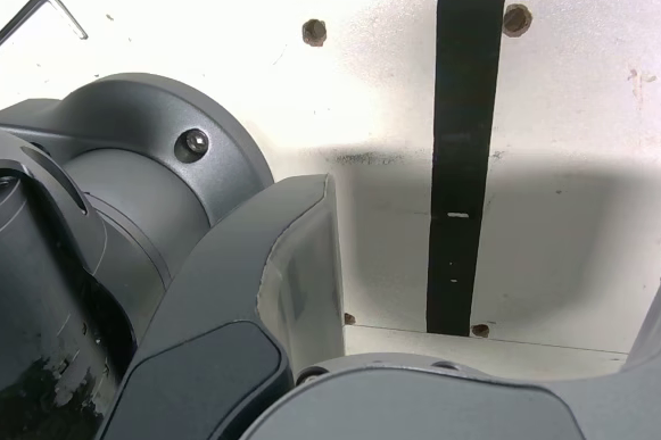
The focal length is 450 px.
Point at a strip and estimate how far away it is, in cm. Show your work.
Position in the image: (464, 151)
Endpoints: (432, 156), (487, 162)
Size in the image = √((487 - 432)² + (162 - 156)²) = 55 px
Actual size ≈ 2.0 cm
Depth = focal length · actual size / size in the image = 450 · 2.0 / 55 = 16.4 cm
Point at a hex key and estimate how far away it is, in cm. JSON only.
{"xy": [21, 19], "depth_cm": 16.9}
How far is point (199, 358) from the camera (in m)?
0.071
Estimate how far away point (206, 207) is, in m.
0.172
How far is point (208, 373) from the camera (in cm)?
6.8
